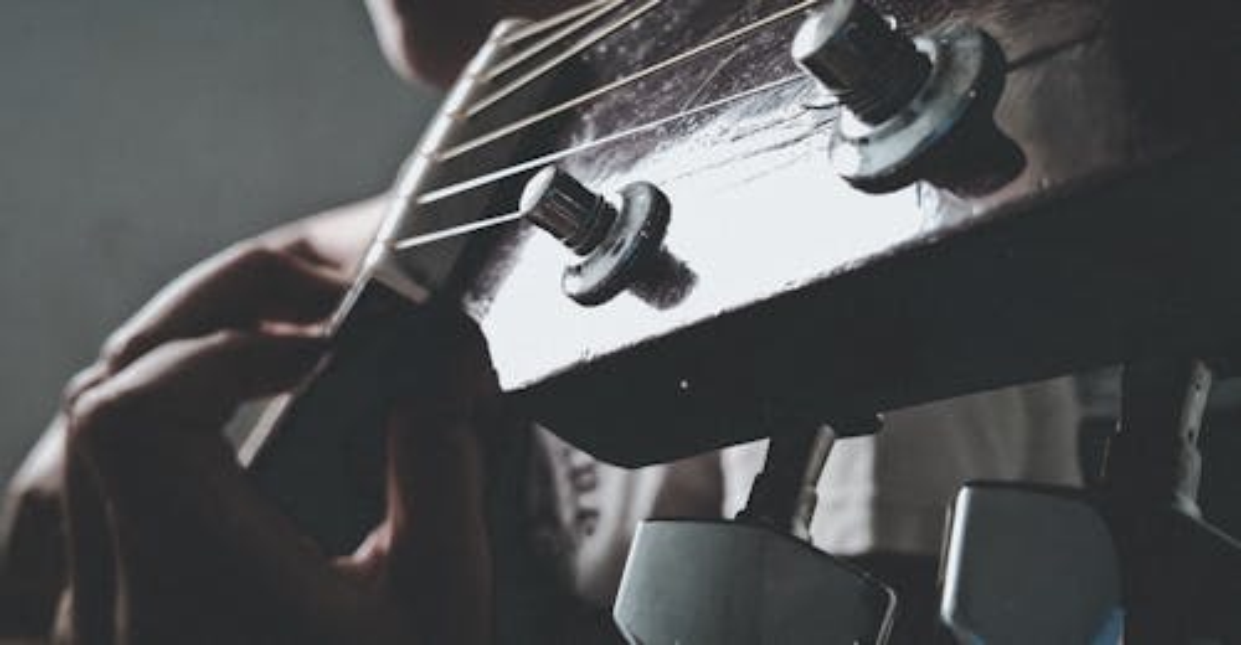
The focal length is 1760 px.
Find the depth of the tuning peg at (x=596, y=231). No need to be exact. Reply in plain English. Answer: The z-distance from the camera to the tuning peg at (x=596, y=231) is 202 mm.
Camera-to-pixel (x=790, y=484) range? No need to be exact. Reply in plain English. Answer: The distance from the camera to pixel (x=790, y=484) is 199 mm.
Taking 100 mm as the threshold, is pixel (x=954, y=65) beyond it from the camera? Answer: yes
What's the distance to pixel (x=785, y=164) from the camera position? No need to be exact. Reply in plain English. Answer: The range from the camera to pixel (x=785, y=164) is 193 mm.
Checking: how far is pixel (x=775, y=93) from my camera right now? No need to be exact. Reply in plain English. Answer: Looking through the camera, pixel (x=775, y=93) is about 199 mm away.
